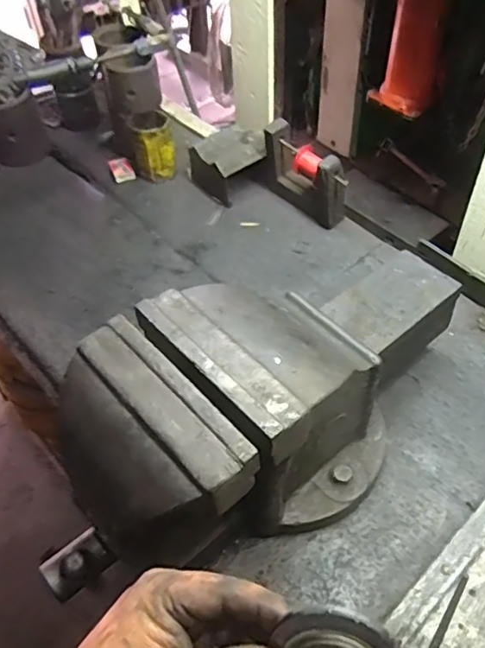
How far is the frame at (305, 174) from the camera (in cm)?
100.8
